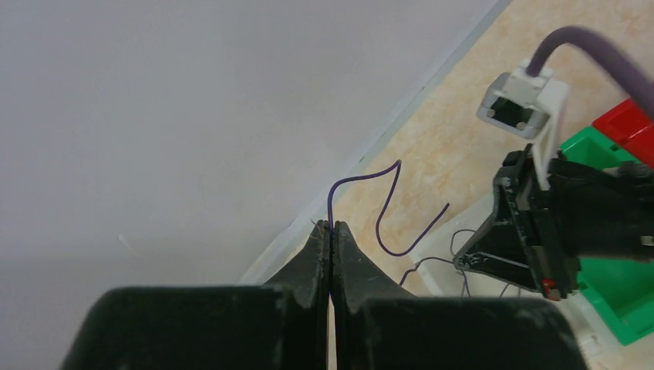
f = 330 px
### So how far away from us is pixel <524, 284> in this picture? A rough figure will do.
0.27 metres

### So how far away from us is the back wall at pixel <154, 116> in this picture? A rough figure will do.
0.37 metres

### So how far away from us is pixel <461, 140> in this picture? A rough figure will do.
0.50 metres

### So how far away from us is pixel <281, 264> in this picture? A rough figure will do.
0.59 metres

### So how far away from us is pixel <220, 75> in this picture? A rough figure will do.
0.39 metres

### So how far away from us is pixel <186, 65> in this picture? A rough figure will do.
0.36 metres

